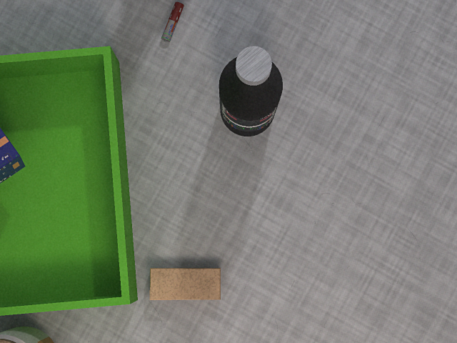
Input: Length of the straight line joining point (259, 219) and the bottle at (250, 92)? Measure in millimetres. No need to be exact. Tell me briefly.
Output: About 213 millimeters, straight-line.
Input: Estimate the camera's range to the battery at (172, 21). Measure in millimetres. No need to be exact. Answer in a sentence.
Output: Its depth is about 957 millimeters.
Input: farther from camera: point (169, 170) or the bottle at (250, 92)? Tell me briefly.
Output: Farther: point (169, 170)
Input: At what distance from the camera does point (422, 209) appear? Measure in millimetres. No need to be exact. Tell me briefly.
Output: Approximately 948 millimeters.
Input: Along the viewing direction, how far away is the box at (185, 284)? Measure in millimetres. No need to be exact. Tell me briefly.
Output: Looks like 919 millimeters.
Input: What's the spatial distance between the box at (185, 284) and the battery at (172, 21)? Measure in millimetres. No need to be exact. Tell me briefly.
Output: Best guess: 284 millimeters.
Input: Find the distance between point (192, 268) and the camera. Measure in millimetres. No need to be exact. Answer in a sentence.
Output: It's about 921 millimeters away.
